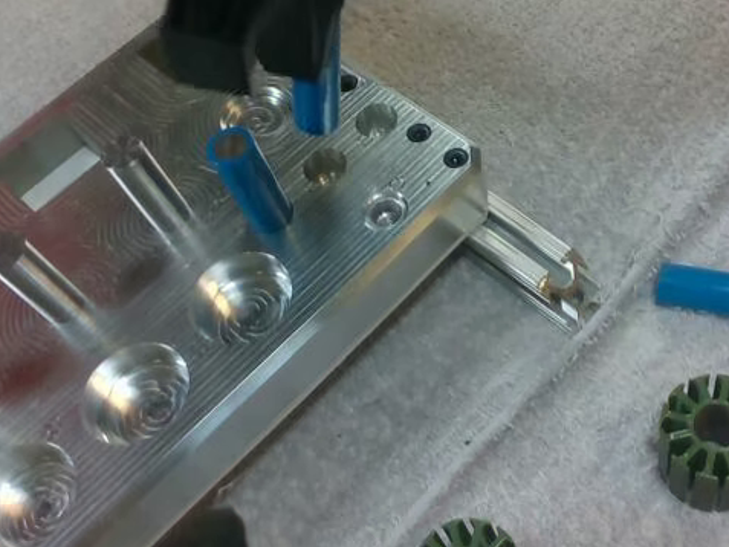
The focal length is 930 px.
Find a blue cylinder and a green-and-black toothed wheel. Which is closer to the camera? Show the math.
Blue cylinder: pixel (699, 289), depth ≈ 39.2 cm
Green-and-black toothed wheel: pixel (716, 428), depth ≈ 34.1 cm
Depths: 34.1 < 39.2
Answer: green-and-black toothed wheel
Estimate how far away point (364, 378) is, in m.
0.41
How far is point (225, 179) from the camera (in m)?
0.35
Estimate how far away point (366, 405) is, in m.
0.40
